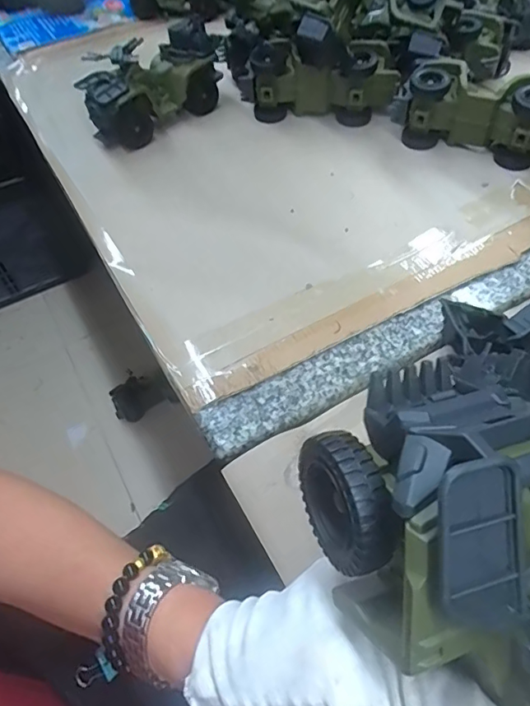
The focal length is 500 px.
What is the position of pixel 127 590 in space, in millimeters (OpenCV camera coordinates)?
(-66, 114, 240)

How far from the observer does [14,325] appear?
1.380 meters

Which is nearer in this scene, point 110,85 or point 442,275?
point 442,275

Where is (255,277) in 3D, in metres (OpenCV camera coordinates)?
(-0.009, -0.075, 0.498)

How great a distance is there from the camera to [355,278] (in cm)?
49.5

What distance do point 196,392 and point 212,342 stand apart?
5.1 cm

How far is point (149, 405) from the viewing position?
4.024 ft

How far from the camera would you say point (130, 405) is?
3.984 ft

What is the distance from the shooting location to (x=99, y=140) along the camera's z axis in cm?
64.9

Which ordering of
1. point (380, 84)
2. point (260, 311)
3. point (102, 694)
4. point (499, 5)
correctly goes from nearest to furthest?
1. point (102, 694)
2. point (260, 311)
3. point (380, 84)
4. point (499, 5)

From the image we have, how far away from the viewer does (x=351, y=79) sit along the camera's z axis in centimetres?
64.4

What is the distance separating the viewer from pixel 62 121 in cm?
68.3

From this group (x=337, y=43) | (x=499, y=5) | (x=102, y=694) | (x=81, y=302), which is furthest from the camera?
(x=81, y=302)

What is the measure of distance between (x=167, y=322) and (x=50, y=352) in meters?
0.991

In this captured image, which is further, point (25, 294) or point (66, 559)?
point (25, 294)

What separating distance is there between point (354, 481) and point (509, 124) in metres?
0.565

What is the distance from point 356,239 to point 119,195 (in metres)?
0.287

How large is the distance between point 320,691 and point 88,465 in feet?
3.871

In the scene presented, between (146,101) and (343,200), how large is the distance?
11.10 inches

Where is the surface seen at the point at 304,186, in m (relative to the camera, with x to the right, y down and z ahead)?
(0.046, -0.192, 0.577)

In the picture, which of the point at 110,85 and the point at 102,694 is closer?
the point at 102,694

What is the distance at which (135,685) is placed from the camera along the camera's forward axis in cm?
30.9

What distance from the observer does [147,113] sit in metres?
0.632
